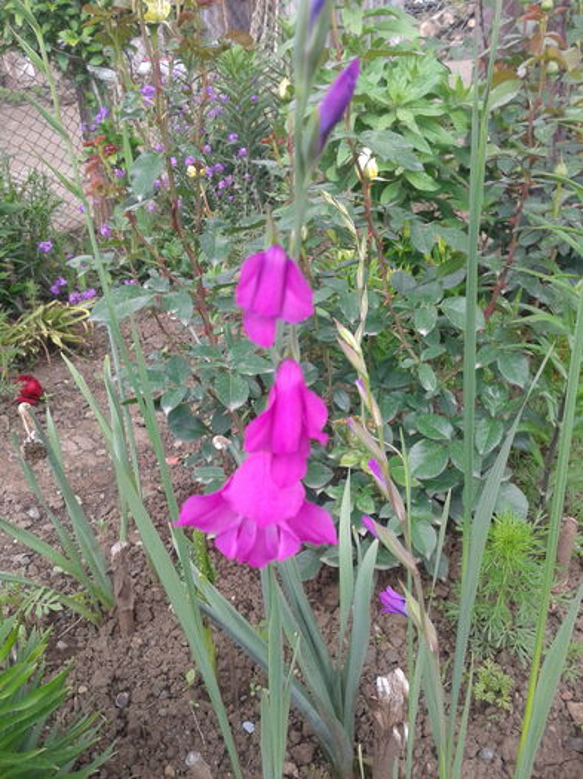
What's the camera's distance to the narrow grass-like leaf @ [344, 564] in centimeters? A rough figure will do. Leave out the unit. 89
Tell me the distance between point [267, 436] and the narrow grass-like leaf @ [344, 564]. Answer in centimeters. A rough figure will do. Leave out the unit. 41
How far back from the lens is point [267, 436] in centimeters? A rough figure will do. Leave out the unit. 51
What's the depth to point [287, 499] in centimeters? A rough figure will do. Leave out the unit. 52
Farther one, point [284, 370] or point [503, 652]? point [503, 652]
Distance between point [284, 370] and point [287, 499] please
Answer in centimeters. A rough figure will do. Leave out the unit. 7
